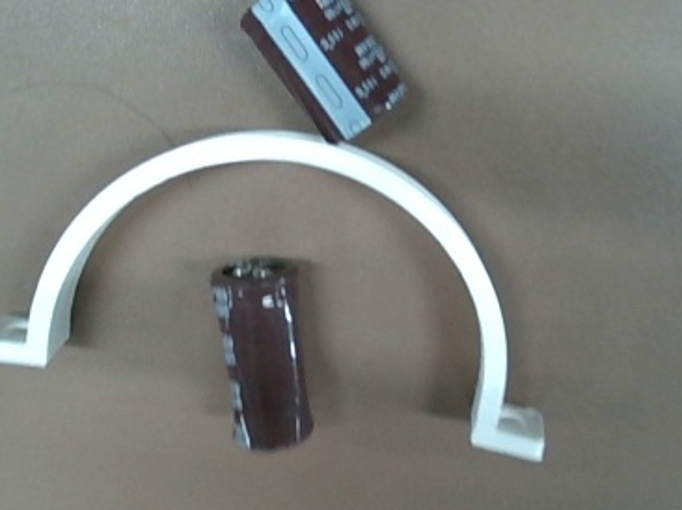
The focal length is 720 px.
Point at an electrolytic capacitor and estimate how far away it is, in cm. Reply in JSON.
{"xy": [267, 354], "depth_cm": 23.8}
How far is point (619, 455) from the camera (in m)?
0.278
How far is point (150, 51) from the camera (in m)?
0.230
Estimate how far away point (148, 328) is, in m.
0.264
